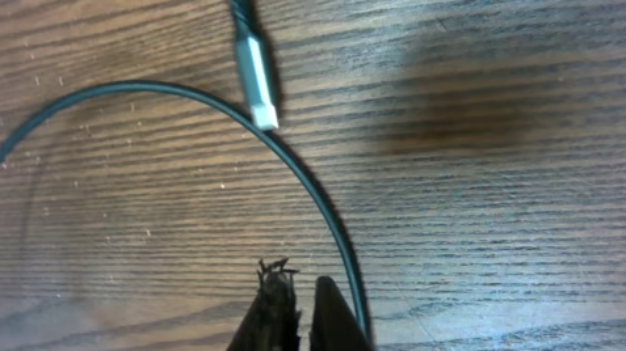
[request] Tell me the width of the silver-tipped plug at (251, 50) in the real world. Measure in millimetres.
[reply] 10 millimetres
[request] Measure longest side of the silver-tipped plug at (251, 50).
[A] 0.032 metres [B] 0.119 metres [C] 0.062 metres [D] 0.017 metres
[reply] [A] 0.032 metres
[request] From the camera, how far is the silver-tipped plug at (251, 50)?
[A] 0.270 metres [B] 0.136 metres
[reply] [B] 0.136 metres
